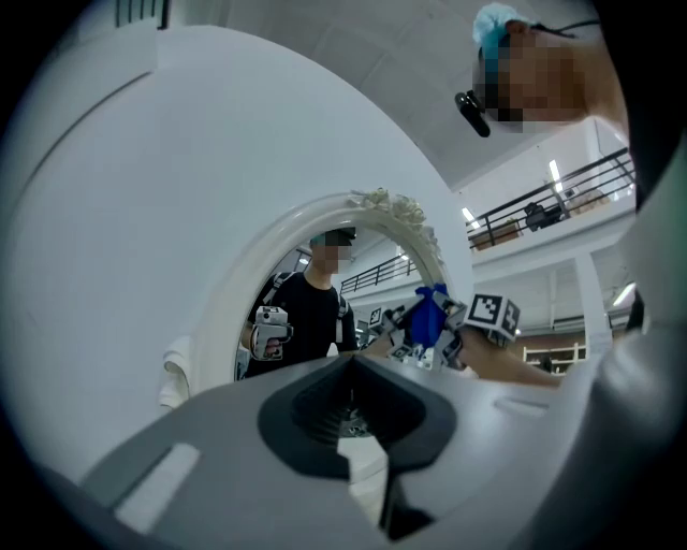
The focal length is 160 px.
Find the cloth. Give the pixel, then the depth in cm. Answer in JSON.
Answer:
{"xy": [426, 317], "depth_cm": 36.9}

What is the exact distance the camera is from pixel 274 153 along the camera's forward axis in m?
0.25

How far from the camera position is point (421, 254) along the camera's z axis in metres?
0.41

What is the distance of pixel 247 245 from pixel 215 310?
0.09 meters

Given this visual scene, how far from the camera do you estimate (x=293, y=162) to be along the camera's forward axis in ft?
0.88

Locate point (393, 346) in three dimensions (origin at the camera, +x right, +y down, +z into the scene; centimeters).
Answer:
(12.2, 19.9, 41.5)

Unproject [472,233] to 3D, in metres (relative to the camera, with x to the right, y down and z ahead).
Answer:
(2.448, -0.804, 2.696)

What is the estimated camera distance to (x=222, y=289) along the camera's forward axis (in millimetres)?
171

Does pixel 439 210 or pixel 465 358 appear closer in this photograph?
pixel 465 358

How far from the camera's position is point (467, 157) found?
2710 millimetres

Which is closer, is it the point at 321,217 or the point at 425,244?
the point at 321,217

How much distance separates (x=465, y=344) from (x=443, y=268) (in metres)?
0.22

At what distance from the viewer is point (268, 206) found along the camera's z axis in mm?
226

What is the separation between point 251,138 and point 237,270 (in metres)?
0.28

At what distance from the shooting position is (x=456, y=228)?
64.6 cm

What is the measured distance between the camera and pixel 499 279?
1935mm

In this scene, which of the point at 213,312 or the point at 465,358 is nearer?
the point at 213,312

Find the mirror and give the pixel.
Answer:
(312, 313)

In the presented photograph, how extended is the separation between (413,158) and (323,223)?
25.29 inches
